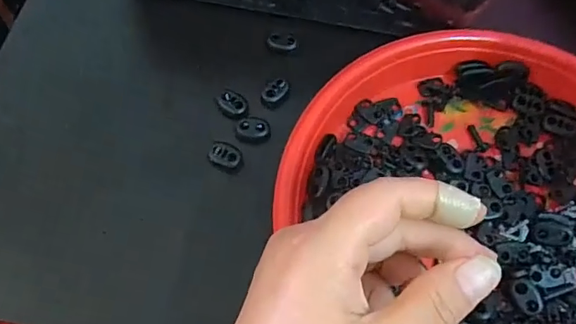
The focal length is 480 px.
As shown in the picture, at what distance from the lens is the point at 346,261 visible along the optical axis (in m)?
0.185

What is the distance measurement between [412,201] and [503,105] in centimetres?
16.2

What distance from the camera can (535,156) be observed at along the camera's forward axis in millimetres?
300

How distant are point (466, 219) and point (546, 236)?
0.107m

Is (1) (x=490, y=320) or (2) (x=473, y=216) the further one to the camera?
(1) (x=490, y=320)

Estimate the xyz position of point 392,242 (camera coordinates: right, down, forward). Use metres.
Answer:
(0.046, 0.036, 0.215)

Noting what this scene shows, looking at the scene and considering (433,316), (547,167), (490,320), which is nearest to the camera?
(433,316)

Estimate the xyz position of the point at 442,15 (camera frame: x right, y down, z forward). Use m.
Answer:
(0.099, -0.094, 0.310)

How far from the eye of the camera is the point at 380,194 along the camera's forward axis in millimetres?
194

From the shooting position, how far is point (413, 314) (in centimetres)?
18.3

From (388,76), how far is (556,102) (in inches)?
4.26

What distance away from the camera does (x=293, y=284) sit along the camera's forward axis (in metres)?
0.183

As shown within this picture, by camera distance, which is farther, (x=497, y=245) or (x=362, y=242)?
(x=497, y=245)

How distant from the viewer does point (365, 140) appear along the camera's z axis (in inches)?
12.14

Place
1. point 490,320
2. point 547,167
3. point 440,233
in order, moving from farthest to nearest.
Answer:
1. point 547,167
2. point 490,320
3. point 440,233

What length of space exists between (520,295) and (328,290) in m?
0.143

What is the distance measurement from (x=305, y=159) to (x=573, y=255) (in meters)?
0.162

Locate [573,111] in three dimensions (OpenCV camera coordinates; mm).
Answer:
(183, -33, 310)

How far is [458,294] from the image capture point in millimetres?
191

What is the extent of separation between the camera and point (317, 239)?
0.189 meters

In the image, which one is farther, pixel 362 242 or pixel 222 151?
pixel 222 151

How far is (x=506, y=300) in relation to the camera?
26.9cm

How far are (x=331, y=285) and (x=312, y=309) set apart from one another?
0.45 inches
